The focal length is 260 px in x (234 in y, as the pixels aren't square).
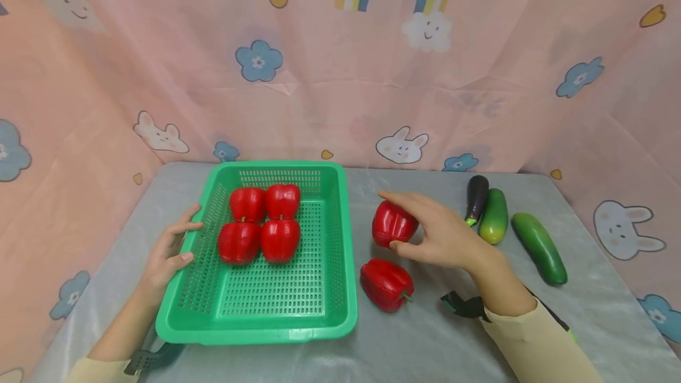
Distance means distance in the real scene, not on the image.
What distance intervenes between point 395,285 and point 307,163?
299 millimetres

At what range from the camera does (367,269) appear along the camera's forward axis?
1.463 feet

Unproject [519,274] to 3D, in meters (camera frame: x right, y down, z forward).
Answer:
(0.361, 0.177, 0.494)

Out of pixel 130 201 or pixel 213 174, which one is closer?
pixel 213 174

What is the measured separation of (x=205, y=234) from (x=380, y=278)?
310 millimetres

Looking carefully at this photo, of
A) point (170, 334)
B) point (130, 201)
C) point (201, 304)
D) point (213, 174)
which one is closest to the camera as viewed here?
point (170, 334)

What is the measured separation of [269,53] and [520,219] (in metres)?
0.630

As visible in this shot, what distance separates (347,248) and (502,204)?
0.389 meters

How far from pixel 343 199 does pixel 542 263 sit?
40.6 centimetres

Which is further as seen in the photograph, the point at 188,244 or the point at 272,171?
the point at 272,171

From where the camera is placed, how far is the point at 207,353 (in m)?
0.400

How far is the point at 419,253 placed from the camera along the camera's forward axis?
35.9 cm

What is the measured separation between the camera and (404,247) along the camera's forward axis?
1.215 ft

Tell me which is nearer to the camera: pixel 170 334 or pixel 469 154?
pixel 170 334

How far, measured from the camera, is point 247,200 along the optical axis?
508 millimetres

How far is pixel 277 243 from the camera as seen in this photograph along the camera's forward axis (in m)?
0.455

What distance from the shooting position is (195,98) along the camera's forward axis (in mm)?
537

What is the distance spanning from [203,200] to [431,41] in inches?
20.33

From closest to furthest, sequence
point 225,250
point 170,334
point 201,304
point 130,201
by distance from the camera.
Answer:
point 170,334
point 201,304
point 225,250
point 130,201

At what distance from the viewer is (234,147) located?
64.8cm

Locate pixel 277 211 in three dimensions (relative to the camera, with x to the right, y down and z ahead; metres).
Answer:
(-0.106, 0.044, 0.509)

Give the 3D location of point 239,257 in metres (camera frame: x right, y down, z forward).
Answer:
(-0.159, 0.128, 0.447)

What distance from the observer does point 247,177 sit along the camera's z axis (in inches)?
21.65
